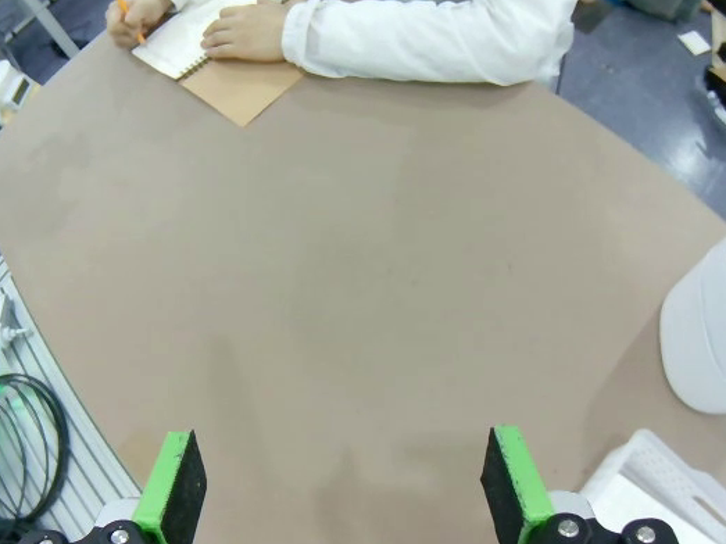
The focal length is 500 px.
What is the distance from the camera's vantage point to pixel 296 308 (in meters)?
0.46

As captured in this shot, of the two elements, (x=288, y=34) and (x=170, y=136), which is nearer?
(x=288, y=34)

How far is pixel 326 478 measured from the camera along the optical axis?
1.318 ft

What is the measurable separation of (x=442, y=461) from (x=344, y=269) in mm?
194

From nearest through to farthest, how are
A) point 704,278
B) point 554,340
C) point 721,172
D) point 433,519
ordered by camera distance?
point 704,278 < point 433,519 < point 554,340 < point 721,172

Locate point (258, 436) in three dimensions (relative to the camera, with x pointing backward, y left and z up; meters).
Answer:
(-0.422, 0.091, -0.144)

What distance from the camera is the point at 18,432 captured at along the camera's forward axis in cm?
60.1

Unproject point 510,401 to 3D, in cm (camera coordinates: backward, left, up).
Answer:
(-40.7, -12.5, -10.9)

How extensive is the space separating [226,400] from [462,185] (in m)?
0.30

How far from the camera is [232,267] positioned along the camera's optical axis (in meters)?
0.49

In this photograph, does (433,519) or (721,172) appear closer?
(433,519)

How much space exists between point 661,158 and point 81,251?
1.67 metres

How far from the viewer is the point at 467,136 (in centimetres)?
51.1

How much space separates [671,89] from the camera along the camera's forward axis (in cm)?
156.5

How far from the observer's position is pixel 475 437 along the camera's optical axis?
0.40m

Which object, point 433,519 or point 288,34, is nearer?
point 433,519

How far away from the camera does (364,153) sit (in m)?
0.52

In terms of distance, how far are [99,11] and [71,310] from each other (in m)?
2.55

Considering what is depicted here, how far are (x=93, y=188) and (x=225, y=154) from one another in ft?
0.59

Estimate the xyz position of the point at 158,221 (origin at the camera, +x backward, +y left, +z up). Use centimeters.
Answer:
(-52.4, 22.3, 5.7)

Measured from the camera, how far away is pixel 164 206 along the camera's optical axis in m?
0.53

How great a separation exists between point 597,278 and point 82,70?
2.503 feet

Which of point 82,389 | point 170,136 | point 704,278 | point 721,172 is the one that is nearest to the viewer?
point 704,278
